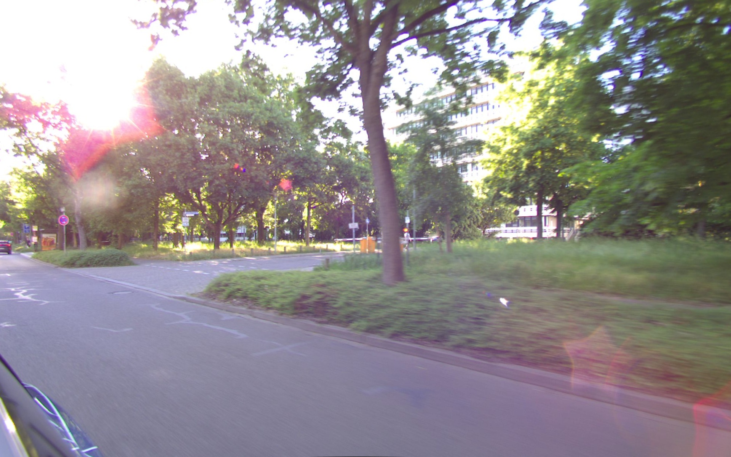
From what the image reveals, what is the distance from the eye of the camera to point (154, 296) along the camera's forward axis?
10742 millimetres

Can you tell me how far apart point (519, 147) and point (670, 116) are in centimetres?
1501

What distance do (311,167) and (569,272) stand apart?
19.3 m

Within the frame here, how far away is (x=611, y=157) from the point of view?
27.4 meters

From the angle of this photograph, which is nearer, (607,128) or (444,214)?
(607,128)

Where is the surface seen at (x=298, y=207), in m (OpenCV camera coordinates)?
(-10.97, -3.41, 67.63)

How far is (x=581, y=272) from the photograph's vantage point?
9.86 metres

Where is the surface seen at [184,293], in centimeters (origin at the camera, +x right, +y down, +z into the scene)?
(-499, 182, 1081)

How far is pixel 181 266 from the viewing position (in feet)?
69.3

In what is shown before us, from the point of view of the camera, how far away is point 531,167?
820 inches

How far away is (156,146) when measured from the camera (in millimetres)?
24259

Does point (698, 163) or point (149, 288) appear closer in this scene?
point (698, 163)

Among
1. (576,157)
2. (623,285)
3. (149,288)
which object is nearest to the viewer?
(623,285)

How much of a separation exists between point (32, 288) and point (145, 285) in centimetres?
350

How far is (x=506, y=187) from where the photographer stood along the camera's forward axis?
2272 centimetres

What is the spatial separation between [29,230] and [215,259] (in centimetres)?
4085

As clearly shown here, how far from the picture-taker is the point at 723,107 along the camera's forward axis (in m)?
7.20

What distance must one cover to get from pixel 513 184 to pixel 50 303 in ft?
68.0

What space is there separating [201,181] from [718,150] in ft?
75.1

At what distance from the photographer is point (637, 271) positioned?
32.4 feet

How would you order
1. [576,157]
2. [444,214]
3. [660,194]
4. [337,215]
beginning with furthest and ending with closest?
[337,215] → [576,157] → [444,214] → [660,194]

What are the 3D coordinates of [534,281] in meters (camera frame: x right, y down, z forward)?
(4.46, 1.34, 9.68)

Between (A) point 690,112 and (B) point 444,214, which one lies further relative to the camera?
(B) point 444,214
